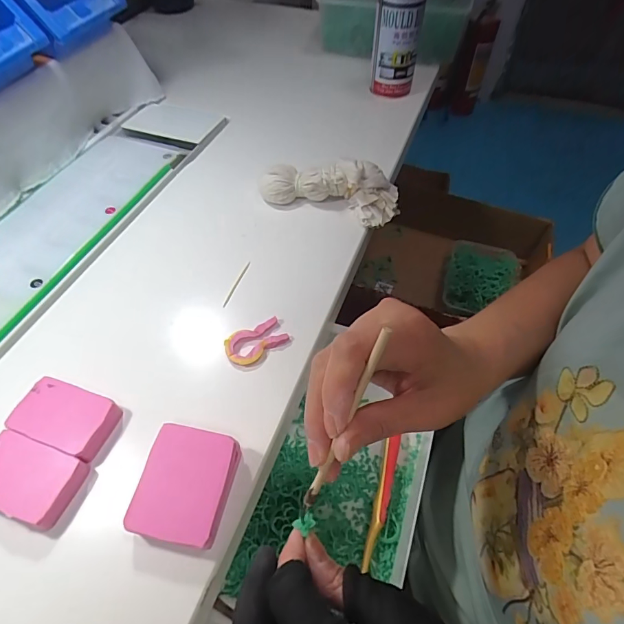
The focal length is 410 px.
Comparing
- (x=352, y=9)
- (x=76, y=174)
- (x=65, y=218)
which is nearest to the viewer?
(x=65, y=218)

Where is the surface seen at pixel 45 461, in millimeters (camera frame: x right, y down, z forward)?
(-188, 105, 289)

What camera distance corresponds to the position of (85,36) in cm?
47.2

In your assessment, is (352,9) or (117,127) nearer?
(117,127)

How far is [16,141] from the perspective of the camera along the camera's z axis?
1.519 feet

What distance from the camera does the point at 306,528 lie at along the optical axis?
0.761 feet

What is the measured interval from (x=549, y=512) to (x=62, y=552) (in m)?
0.301

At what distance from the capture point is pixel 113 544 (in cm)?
27.3

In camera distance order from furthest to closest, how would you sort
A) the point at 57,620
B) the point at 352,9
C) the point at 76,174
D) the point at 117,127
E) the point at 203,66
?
1. the point at 203,66
2. the point at 352,9
3. the point at 117,127
4. the point at 76,174
5. the point at 57,620

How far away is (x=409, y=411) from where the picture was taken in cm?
20.8

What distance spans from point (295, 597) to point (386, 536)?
21.5 centimetres

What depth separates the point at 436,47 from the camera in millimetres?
636

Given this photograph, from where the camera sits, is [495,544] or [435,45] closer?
[495,544]

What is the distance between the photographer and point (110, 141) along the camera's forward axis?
0.564 meters

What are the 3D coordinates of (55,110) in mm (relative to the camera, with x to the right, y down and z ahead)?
(-311, -244, 498)

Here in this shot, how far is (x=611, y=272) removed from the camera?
0.253 metres

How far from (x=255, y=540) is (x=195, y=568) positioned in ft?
0.388

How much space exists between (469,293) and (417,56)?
0.368 meters

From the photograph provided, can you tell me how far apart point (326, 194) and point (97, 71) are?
1.148 ft

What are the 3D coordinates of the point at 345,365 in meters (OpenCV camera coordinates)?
(0.015, 0.024, 0.184)

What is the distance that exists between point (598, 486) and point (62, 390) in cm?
35.7

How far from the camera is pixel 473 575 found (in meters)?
0.317

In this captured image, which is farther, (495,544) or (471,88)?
(471,88)
